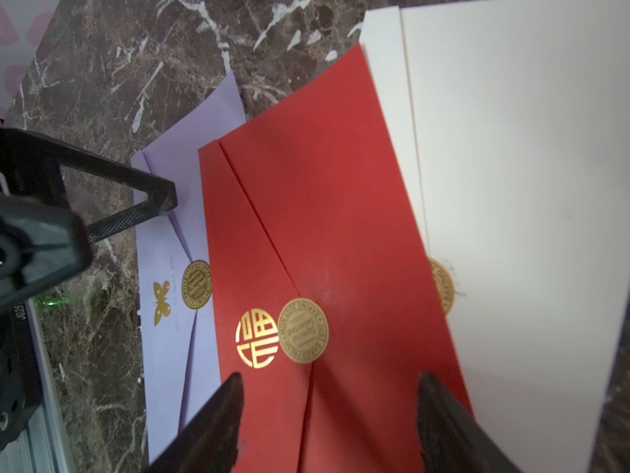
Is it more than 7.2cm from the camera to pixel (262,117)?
Yes.

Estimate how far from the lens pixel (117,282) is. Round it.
20cm.

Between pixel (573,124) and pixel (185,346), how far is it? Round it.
20cm.

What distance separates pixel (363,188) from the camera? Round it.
12cm.

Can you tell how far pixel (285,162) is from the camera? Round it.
14cm.

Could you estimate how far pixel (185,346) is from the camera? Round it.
16cm.

